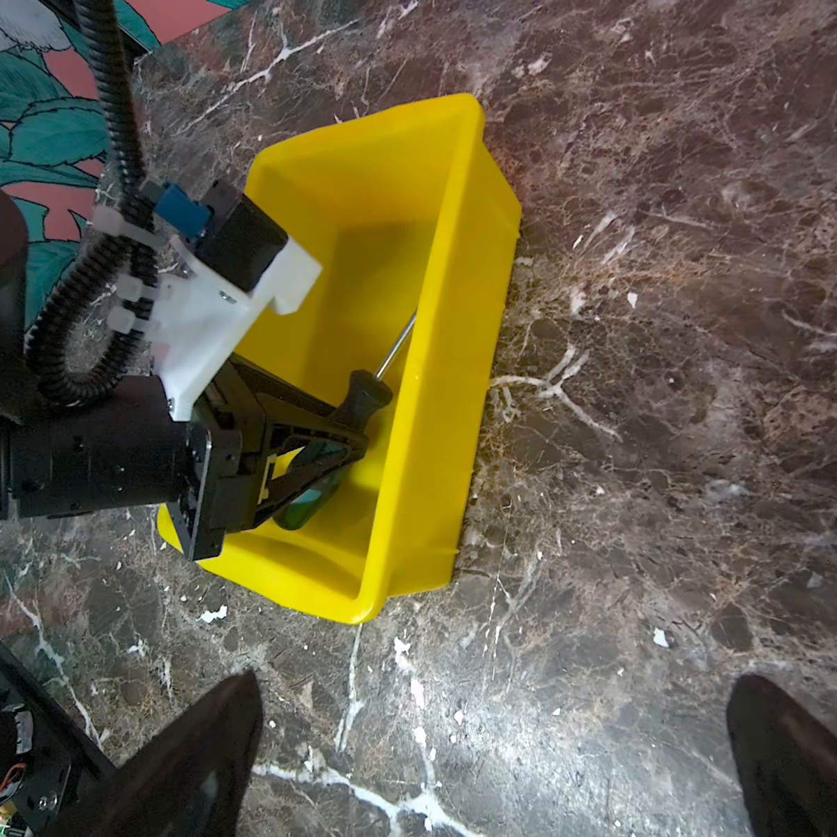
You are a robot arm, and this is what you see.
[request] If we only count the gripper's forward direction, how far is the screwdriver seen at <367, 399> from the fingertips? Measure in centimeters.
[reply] 19.5 cm
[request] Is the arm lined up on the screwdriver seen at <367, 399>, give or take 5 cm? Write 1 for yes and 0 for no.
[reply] 0
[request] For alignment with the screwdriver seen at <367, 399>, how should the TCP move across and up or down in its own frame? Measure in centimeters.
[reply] 7.5 cm to the left, 2.5 cm down
